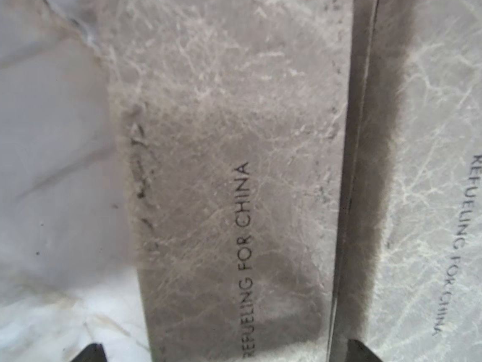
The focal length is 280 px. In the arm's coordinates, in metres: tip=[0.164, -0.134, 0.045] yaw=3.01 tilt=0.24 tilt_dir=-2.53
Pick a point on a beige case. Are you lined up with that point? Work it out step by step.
Beige case: at (478, 34)
Going straight down, the gripper lands at: (224, 354)
Offset right in the picture ≈ 0.070 m
Offset up in the picture ≈ 0.092 m
Picture right, in the arm's axes = (cos(yaw), sin(yaw)) = (cos(3.01), sin(3.01)) = (-0.991, 0.131)
Picture up, in the arm's axes = (-sin(yaw), cos(yaw)) = (-0.131, -0.991)
Move = offset right × picture right + offset up × picture up = 0.070 × (-0.991, 0.131) + 0.092 × (-0.131, -0.991) = (-0.081, -0.082) m
Target = tip + move = (0.164, -0.134) + (-0.081, -0.082) = (0.083, -0.216) m
Length of the move = √((-0.081)² + (-0.082)²) = 0.115 m
Lined up (within 0.02 m)? 0.115 ≥ 0.02, so no
